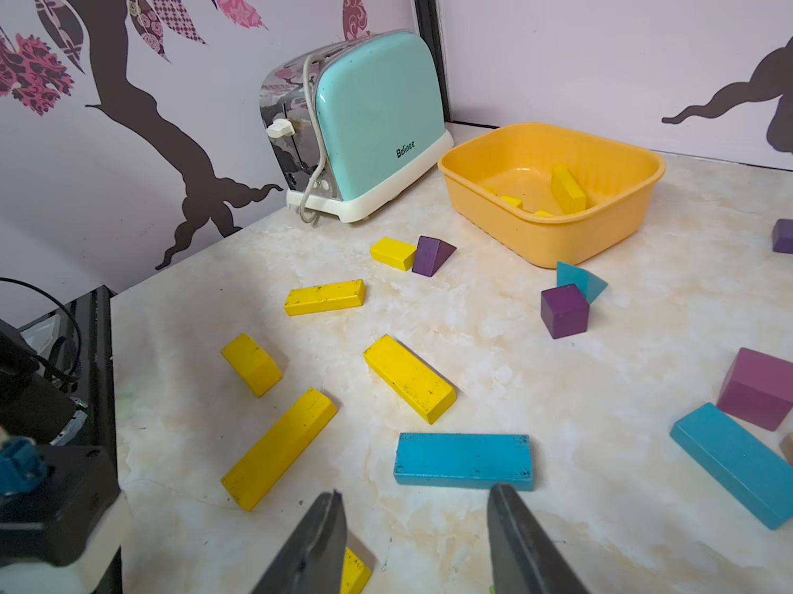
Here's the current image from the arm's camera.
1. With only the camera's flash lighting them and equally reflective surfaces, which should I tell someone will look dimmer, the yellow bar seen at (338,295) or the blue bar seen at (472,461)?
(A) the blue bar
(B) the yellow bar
(B)
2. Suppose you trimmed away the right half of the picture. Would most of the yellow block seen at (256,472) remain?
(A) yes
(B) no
(A)
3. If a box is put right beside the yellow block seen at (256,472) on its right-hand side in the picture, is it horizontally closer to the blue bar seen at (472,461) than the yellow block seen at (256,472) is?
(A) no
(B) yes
(B)
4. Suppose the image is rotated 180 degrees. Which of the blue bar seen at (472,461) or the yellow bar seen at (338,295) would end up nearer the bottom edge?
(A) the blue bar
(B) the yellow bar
(B)
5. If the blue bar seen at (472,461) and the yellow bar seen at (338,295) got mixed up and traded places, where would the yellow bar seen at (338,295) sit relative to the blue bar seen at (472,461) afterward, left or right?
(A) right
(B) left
(A)
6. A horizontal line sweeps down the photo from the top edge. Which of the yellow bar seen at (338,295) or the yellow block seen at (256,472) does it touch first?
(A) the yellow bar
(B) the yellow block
(A)
